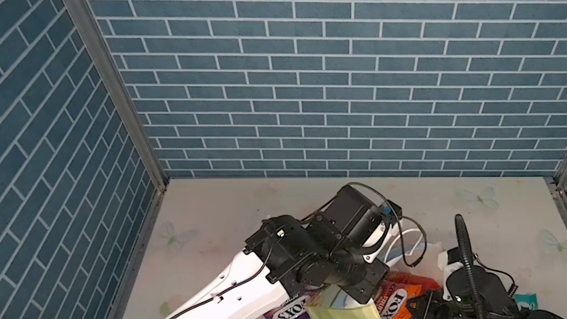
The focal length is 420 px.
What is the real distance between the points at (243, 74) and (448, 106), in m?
0.52
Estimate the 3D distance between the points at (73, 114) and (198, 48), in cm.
29.8
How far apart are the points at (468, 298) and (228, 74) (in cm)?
77.9
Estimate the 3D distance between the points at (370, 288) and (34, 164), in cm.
64.6
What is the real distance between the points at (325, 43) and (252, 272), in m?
0.68
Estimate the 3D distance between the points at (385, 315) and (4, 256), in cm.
64.7
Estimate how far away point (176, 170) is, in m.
1.25
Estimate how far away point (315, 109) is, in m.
1.09
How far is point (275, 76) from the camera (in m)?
1.02
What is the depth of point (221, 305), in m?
0.43
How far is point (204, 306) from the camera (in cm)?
43.7
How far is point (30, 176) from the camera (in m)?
0.75
